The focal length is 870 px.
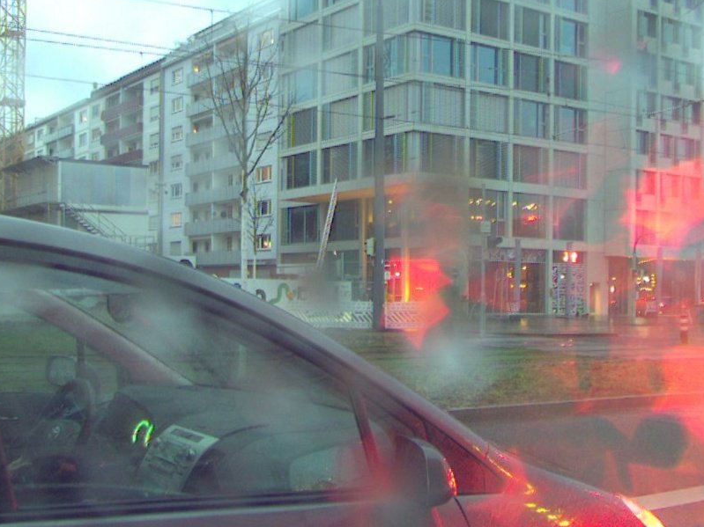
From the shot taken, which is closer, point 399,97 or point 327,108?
point 399,97

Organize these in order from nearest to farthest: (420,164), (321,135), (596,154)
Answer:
(420,164), (321,135), (596,154)

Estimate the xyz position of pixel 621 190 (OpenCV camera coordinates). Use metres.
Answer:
(19.01, -5.07, 68.48)

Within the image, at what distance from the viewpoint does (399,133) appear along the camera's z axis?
57570 mm

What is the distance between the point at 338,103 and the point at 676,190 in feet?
91.4

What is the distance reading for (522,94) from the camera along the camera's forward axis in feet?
212

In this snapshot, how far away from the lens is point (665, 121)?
2825 inches

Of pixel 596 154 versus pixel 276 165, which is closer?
pixel 596 154

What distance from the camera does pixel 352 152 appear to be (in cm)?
6073

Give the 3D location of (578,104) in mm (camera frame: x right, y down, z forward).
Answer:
(16003, -11234, 68371)

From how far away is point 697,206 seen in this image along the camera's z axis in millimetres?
74030

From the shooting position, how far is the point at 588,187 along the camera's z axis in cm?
6885

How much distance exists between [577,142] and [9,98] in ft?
139

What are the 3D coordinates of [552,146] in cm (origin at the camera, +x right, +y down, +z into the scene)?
(1385, -805, 6646)

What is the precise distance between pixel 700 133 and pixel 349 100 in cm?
2995

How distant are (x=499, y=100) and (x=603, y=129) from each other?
35.3 feet

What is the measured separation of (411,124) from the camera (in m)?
57.4

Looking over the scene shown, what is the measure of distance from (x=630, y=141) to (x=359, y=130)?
20959 mm

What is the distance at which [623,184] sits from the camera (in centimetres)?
6842

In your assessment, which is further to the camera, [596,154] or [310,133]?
[596,154]

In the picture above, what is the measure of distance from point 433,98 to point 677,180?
24.1m

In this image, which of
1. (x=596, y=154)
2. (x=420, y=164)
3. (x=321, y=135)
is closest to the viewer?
(x=420, y=164)

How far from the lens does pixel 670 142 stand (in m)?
72.4
